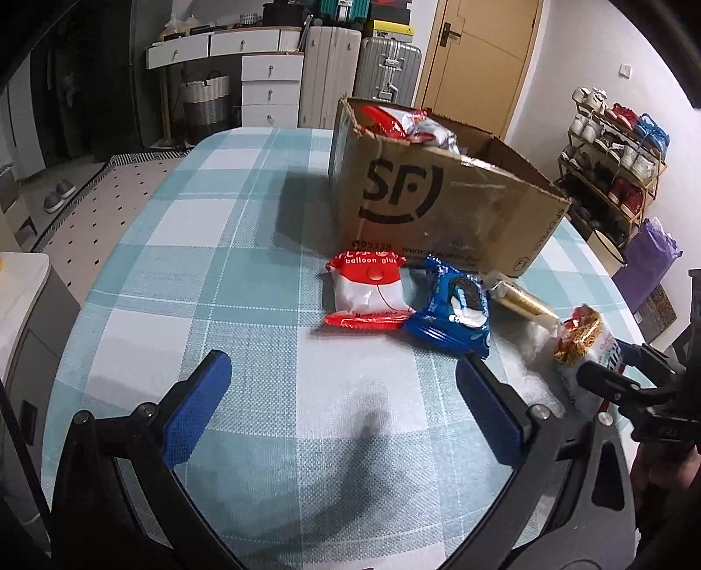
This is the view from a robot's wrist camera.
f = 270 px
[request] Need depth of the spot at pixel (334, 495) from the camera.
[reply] About 10.9cm.
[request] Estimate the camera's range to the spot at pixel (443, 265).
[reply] About 21.3cm.
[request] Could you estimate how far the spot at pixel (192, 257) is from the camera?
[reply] About 20.8cm.
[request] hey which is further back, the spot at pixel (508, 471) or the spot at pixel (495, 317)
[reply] The spot at pixel (495, 317).
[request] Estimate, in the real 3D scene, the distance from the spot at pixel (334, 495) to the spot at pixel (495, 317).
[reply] About 19.0cm.
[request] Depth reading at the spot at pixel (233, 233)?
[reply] About 23.6cm.
